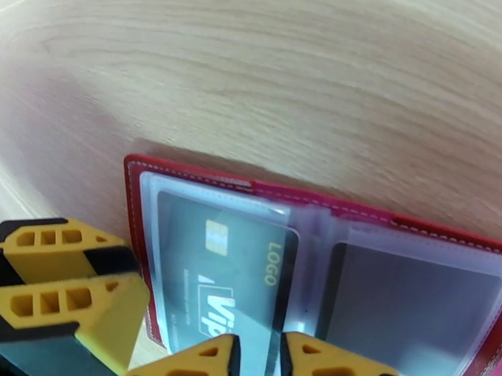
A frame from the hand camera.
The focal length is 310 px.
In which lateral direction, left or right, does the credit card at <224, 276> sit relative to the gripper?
Left.
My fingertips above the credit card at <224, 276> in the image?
No.
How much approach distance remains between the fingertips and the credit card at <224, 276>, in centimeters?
2.2cm.
